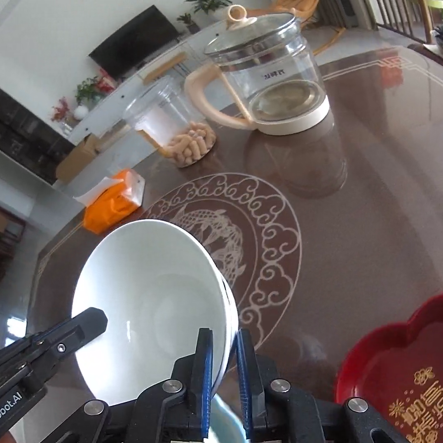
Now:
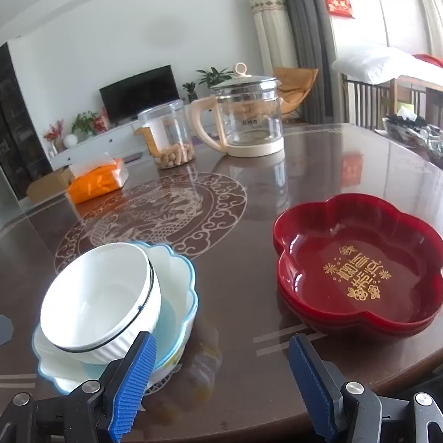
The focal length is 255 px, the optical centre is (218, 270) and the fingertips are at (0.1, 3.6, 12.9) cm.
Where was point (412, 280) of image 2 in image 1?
out of view
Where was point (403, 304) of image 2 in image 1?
out of view
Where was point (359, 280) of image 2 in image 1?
[422, 424]
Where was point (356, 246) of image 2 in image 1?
[435, 368]
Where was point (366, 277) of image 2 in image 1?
[430, 420]
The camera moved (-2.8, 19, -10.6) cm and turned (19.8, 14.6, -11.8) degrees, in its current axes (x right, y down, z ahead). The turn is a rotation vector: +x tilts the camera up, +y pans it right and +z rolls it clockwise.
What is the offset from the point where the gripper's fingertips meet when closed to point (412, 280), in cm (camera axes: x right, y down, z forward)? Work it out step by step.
Same point in image 1: out of view, so can't triangulate
Depth ≈ 19.6 cm
Right of the camera ≈ 18.9 cm
Down from the camera ≈ 1.0 cm
From the fingertips = (right, down, depth) - fingertips = (18.9, 1.0, 19.6) - (0.1, 3.6, 12.9) = (18.8, -2.6, 6.7) cm
If I closed now, would that point be between the fingertips? no
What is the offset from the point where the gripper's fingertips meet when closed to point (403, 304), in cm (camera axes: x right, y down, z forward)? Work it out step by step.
Same point in image 1: out of view, so can't triangulate
Depth ≈ 18.2 cm
Right of the camera ≈ 16.5 cm
Down from the camera ≈ 3.0 cm
From the fingertips = (right, down, depth) - fingertips = (16.5, 3.0, 18.2) - (0.1, 3.6, 12.9) = (16.4, -0.6, 5.3) cm
If I closed now, would that point be between the fingertips? no
